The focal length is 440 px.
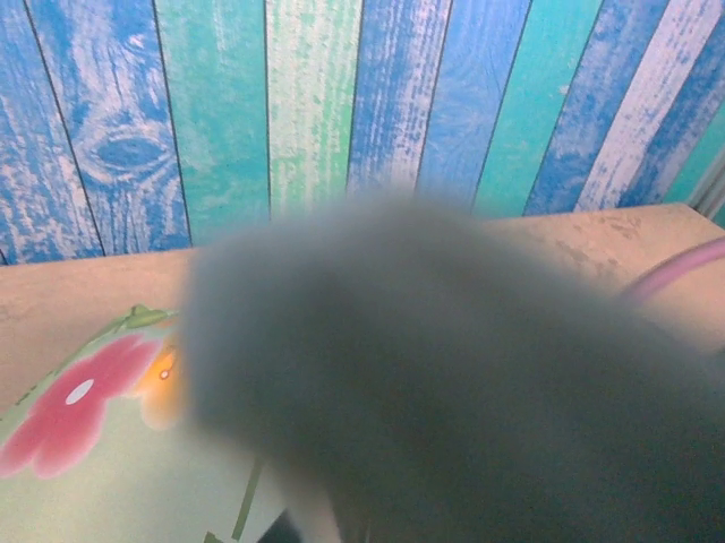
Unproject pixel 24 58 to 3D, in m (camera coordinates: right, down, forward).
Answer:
(-0.291, -0.183, 0.374)

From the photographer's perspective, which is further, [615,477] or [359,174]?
[359,174]

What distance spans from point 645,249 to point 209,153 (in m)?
0.593

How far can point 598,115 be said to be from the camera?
600mm

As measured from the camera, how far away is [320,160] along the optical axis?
0.518 m

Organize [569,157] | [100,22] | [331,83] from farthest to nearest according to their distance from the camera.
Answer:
[569,157]
[331,83]
[100,22]

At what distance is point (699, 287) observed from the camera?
56.5 cm

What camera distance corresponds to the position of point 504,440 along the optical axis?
7.3cm

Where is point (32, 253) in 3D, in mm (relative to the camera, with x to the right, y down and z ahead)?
(-364, -20, 479)

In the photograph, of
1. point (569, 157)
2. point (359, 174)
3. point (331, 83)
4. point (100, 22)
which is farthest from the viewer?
point (569, 157)

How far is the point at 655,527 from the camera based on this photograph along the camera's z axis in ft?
0.199

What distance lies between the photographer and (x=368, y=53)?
18.14 inches

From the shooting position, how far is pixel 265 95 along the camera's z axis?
45.5 centimetres

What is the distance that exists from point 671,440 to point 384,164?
50.8 cm

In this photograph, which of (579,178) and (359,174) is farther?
(579,178)

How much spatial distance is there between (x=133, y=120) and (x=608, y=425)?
1.575 feet

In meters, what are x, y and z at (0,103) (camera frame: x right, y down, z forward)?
(-0.323, -0.150, 0.388)

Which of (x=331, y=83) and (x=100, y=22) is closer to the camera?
(x=100, y=22)

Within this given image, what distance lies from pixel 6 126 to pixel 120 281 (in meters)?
0.171

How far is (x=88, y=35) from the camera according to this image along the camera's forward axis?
1.239 feet

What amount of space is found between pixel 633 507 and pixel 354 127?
0.489 metres

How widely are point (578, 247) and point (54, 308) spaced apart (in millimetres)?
627

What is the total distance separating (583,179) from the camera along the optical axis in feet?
2.181
